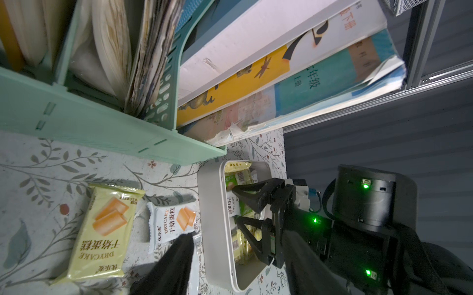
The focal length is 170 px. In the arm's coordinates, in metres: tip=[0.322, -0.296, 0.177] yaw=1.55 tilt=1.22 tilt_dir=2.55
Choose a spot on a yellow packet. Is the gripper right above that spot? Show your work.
Yellow packet: at (102, 229)
Spot straight below the gripper: (118, 237)
Error right in the image ≈ -0.015 m
Error up in the image ≈ 0.007 m
Image right, in the arm's axes = (cos(yaw), sin(yaw)) = (cos(1.55), sin(1.55)) = (0.021, 1.000)
Image up, in the arm's axes = (-sin(yaw), cos(yaw)) = (-1.000, 0.021)
Move = error right × image right + error up × image up = -0.015 × (0.021, 1.000) + 0.007 × (-1.000, 0.021) = (-0.007, -0.015) m
New position = tip + move = (0.322, -0.296) + (-0.007, -0.015) = (0.315, -0.311) m
Distance to move = √((-0.007)² + (-0.015)²) = 0.017 m
Lined up (within 0.02 m)? 0.017 < 0.02, so yes
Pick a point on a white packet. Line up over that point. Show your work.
White packet: at (174, 222)
Spot straight below the gripper: (118, 237)
Error right in the image ≈ 0.063 m
Error up in the image ≈ 0.015 m
Image right, in the arm's axes = (cos(yaw), sin(yaw)) = (cos(1.55), sin(1.55)) = (0.021, 1.000)
Image up, in the arm's axes = (-sin(yaw), cos(yaw)) = (-1.000, 0.021)
Move = error right × image right + error up × image up = 0.063 × (0.021, 1.000) + 0.015 × (-1.000, 0.021) = (-0.014, 0.063) m
New position = tip + move = (0.322, -0.296) + (-0.014, 0.063) = (0.308, -0.233) m
Distance to move = √((-0.014)² + 0.063²) = 0.065 m
Lined up already (within 0.02 m)? 0.065 ≥ 0.02, so no
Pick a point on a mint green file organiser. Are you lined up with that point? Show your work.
Mint green file organiser: at (102, 127)
Spot straight below the gripper: (118, 237)
Error right in the image ≈ -0.055 m
Error up in the image ≈ 0.078 m
Image right, in the arm's axes = (cos(yaw), sin(yaw)) = (cos(1.55), sin(1.55)) = (0.021, 1.000)
Image up, in the arm's axes = (-sin(yaw), cos(yaw)) = (-1.000, 0.021)
Move = error right × image right + error up × image up = -0.055 × (0.021, 1.000) + 0.078 × (-1.000, 0.021) = (-0.079, -0.053) m
New position = tip + move = (0.322, -0.296) + (-0.079, -0.053) = (0.243, -0.349) m
Distance to move = √((-0.079)² + (-0.053)²) = 0.095 m
Lined up (within 0.02 m)? 0.095 ≥ 0.02, so no
